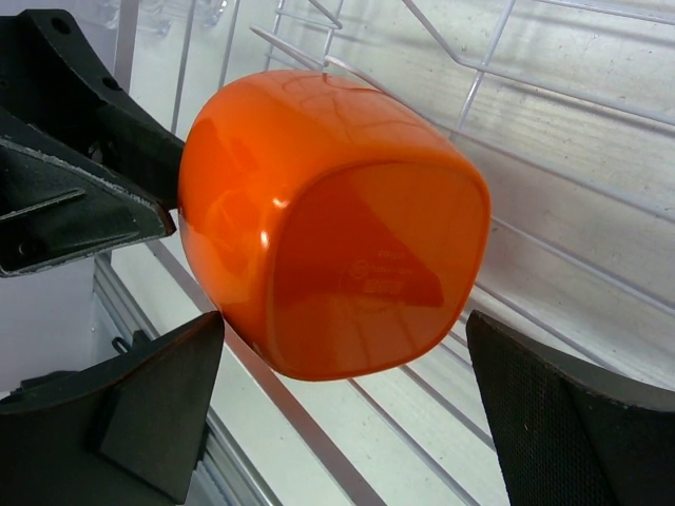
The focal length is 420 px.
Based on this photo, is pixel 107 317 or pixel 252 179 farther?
pixel 107 317

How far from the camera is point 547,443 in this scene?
0.09 m

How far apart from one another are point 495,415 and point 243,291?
0.272 feet

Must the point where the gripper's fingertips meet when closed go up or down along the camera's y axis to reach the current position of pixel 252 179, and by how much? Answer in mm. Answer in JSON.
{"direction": "up", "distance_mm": 40}

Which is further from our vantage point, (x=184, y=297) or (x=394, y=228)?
(x=184, y=297)

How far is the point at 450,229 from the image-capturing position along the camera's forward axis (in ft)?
0.42

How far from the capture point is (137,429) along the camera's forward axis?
0.293ft

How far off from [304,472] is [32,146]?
310mm

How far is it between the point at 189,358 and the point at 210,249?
34 mm

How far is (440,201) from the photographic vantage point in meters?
0.12

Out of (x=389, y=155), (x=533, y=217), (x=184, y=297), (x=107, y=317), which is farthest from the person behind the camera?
(x=107, y=317)

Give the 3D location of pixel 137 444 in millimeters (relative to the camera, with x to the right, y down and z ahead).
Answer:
(-45, 40, 89)

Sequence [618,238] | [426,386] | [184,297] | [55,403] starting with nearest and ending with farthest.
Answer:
[55,403] → [618,238] → [426,386] → [184,297]

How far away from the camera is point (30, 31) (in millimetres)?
178

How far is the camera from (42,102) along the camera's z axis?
0.18 metres

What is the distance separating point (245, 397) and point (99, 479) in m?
0.34

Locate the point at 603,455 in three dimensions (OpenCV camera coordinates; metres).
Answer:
(0.044, 0.034, 0.070)

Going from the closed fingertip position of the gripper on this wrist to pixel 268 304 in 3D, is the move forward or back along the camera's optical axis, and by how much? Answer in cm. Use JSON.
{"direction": "back", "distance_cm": 2.9}

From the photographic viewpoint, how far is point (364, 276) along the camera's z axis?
0.402ft

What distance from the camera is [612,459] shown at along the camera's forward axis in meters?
0.07

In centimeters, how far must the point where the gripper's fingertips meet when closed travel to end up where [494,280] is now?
10.6

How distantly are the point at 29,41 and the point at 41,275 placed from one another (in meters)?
0.58

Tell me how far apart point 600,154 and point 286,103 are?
0.456 feet

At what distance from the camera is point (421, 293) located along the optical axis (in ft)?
0.44

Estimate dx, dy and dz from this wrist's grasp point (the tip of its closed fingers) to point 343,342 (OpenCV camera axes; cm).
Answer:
(0.1, 0.9, -1.5)

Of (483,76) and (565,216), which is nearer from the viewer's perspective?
(565,216)

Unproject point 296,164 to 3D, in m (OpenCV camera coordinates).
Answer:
(-0.013, -0.025, 0.108)
